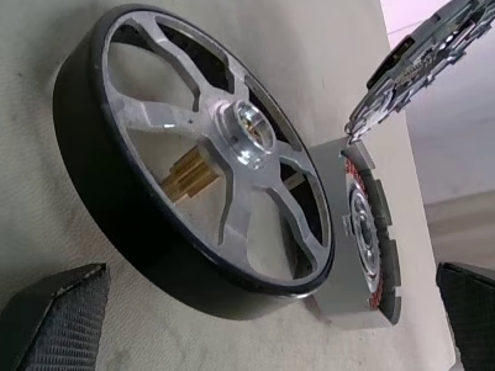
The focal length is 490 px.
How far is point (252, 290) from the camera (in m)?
0.107
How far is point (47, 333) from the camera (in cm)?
7.1
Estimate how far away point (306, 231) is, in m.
0.149
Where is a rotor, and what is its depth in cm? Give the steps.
Position in the image: (249, 190)
Edge pixels: (85, 39), (298, 298)
Apparent size = sqrt((298 - 85)**2 + (298 - 39)**2) = 335 px
Actual size ~ 7.9 cm
Distance = focal length * actual size / apparent size = 490 * 7.9 / 335 = 11.6 cm
